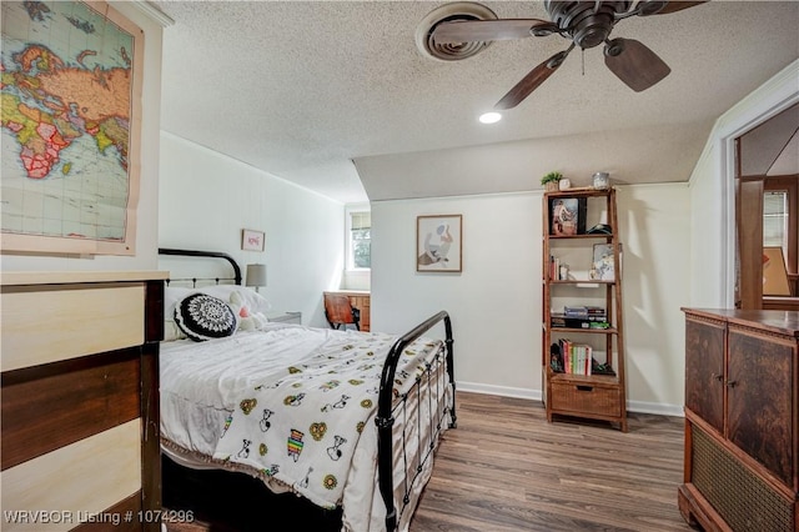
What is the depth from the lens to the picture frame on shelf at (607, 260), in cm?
311.3
